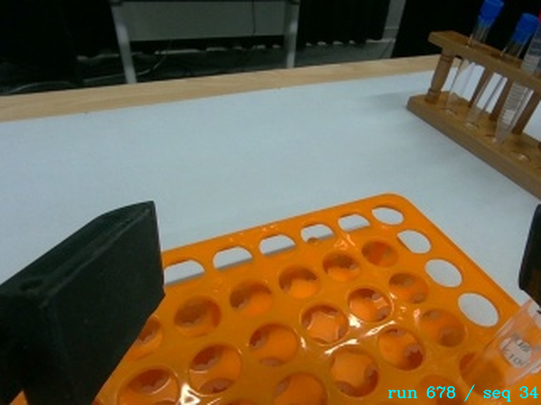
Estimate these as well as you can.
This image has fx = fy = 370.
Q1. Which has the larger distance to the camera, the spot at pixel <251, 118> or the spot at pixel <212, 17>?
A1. spot at pixel <212, 17>

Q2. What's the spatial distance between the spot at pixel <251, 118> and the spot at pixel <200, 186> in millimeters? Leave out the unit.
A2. 115

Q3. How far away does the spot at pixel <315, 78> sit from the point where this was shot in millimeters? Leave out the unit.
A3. 510

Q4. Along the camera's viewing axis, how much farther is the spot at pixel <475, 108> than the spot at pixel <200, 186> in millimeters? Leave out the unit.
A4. 86

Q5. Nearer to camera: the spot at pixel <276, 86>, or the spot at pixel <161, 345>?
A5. spot at pixel <161, 345>

